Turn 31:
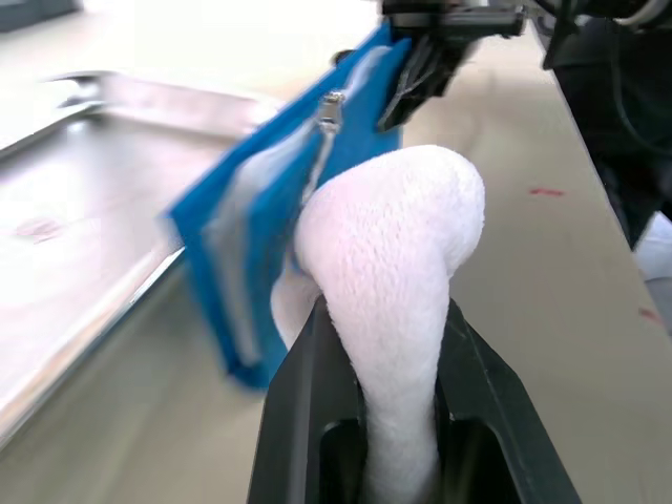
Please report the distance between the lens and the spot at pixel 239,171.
Roughly 0.115m
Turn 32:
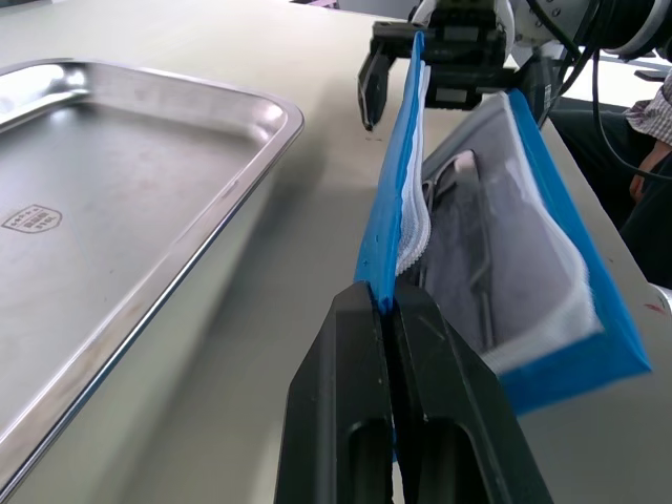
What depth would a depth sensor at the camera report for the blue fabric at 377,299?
Roughly 0.083m
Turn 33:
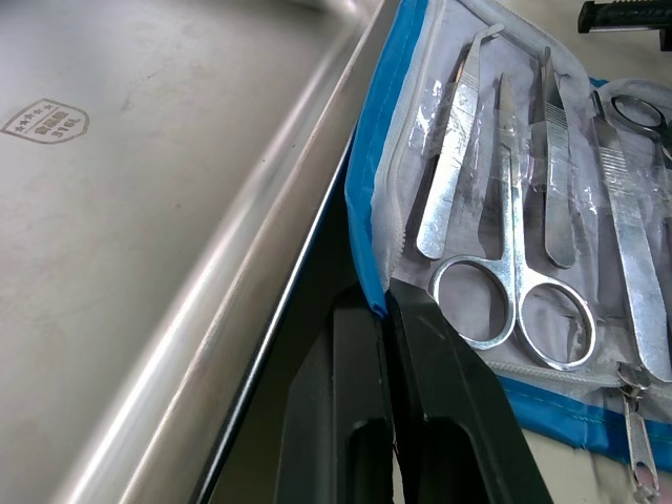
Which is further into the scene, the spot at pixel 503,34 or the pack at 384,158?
The spot at pixel 503,34
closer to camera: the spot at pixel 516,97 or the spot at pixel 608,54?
The spot at pixel 516,97
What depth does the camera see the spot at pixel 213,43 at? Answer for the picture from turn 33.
Roughly 0.183m
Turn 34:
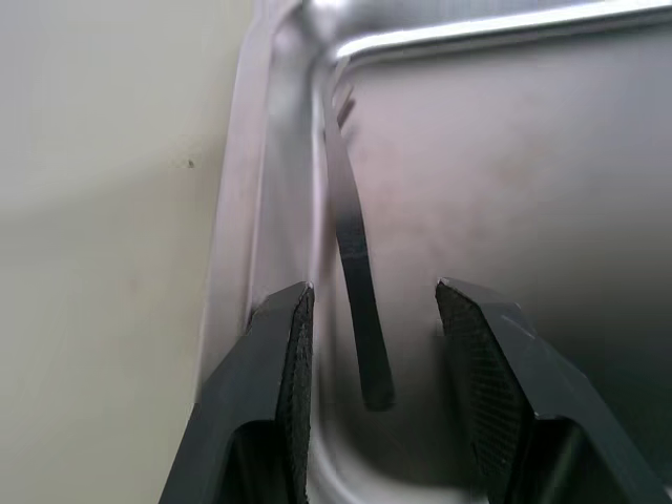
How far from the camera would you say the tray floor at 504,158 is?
Roughly 0.127m
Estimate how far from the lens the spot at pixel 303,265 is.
Roughly 0.113m
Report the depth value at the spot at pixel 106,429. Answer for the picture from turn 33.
Roughly 0.083m
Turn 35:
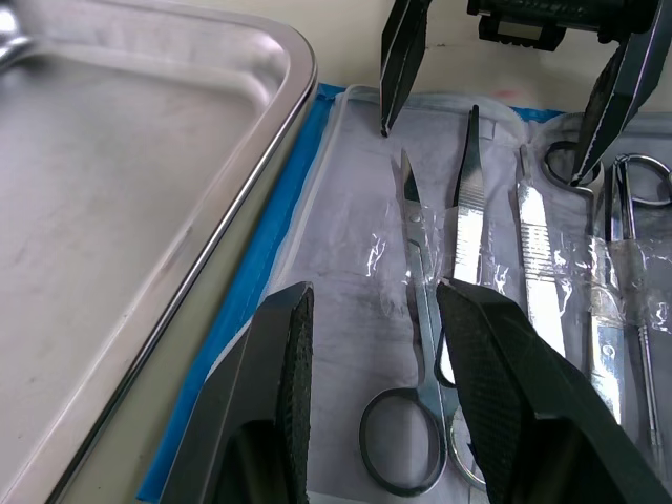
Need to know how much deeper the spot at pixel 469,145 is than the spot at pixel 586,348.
Roughly 0.043m
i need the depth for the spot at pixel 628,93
Roughly 0.140m
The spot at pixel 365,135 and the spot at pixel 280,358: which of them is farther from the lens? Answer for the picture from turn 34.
The spot at pixel 365,135
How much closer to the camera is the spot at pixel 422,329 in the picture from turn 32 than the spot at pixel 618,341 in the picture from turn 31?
0.102m
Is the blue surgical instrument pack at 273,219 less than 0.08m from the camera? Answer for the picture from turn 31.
No
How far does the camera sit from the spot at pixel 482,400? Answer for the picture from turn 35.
Roughly 0.075m
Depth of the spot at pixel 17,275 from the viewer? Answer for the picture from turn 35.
Roughly 0.161m
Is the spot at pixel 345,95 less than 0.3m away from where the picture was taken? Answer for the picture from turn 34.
Yes
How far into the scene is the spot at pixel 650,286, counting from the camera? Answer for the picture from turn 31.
Roughly 0.197m
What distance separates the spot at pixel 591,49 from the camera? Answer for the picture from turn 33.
Roughly 0.209m
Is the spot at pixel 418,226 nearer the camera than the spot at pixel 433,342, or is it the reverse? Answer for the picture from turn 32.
The spot at pixel 433,342
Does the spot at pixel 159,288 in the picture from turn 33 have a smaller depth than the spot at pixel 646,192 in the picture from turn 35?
Yes
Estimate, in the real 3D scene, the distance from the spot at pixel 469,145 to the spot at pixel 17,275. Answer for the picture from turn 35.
Roughly 0.187m
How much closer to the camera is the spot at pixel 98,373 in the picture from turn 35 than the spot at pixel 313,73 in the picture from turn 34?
0.041m
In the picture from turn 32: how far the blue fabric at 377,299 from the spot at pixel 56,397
Roughly 0.096m
